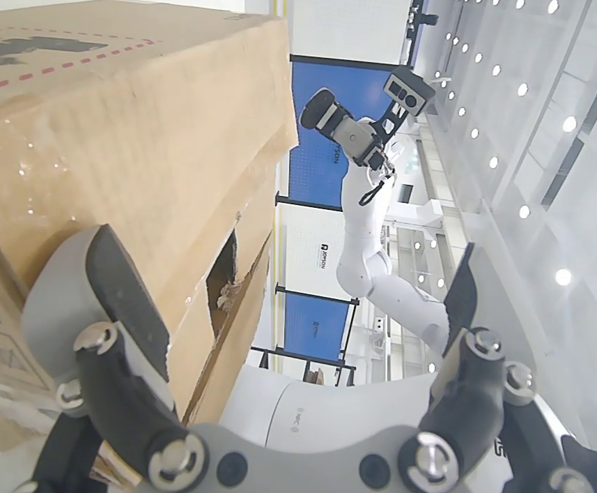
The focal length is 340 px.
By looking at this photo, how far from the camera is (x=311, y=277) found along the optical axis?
4.17 meters

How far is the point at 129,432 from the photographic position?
0.213ft

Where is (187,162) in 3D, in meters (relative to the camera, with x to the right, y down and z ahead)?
(-0.049, -0.037, 0.147)

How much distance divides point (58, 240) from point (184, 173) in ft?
0.22

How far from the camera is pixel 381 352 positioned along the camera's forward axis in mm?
5341

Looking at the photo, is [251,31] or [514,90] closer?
[251,31]

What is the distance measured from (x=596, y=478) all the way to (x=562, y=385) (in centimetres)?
495.0

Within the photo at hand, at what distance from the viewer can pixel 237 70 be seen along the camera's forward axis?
0.620ft

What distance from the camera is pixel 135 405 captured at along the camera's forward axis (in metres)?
0.07

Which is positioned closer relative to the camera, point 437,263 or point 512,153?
point 512,153

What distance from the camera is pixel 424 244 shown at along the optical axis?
6.49m

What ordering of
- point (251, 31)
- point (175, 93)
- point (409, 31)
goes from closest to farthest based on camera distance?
point (175, 93) → point (251, 31) → point (409, 31)

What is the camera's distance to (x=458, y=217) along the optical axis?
6360mm

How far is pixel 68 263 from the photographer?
0.262ft

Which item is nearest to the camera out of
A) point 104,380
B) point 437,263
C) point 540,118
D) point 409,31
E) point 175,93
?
point 104,380

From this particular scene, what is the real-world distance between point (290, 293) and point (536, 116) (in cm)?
453.4

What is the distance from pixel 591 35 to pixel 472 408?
5.98m

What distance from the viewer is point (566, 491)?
5.9 cm

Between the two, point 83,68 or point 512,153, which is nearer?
point 83,68

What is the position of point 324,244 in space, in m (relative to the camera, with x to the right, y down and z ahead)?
(0.305, -0.024, 3.853)

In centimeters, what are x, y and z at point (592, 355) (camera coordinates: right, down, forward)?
(360.7, 134.0, 388.1)

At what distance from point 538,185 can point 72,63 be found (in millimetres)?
6034

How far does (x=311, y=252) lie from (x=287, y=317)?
981mm
